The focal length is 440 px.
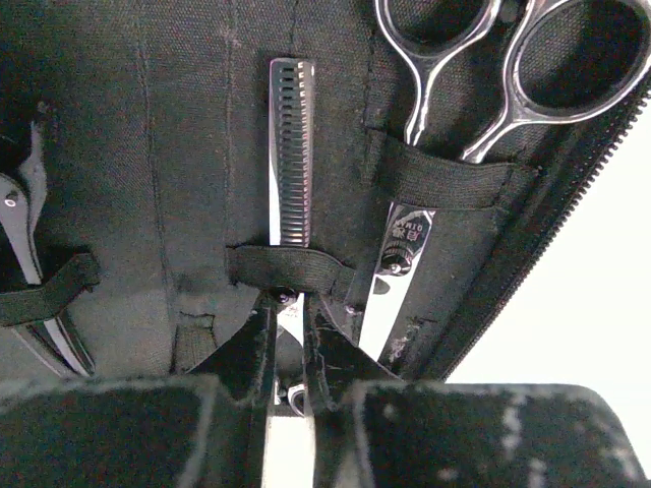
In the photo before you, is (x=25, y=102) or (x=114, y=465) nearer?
(x=114, y=465)

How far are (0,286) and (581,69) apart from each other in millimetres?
152

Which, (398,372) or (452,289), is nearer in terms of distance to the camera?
(452,289)

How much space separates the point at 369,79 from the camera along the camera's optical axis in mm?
102

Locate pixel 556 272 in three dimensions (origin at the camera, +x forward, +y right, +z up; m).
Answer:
(0.140, 0.072, -0.009)

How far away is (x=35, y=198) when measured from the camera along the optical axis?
0.10m

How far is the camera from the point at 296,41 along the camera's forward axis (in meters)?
0.10

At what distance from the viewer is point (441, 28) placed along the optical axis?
9.3 cm

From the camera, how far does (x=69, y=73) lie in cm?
10.2

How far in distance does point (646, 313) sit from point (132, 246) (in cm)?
16.7

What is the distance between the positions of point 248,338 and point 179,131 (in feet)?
0.19

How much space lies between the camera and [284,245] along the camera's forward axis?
0.13 meters

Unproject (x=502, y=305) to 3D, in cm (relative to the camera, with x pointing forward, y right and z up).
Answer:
(13.3, 5.3, -1.8)

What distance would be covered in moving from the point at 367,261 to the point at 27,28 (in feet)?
0.34

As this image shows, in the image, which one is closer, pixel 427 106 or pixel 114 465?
pixel 114 465

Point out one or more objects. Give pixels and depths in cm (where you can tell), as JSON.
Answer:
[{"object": "ring-handled scissors", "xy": [517, 71]}, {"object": "black clips", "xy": [17, 214], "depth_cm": 10.0}, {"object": "toothed scissors", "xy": [292, 142], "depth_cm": 10.7}]

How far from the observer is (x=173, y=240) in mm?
138

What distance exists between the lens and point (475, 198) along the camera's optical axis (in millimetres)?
114
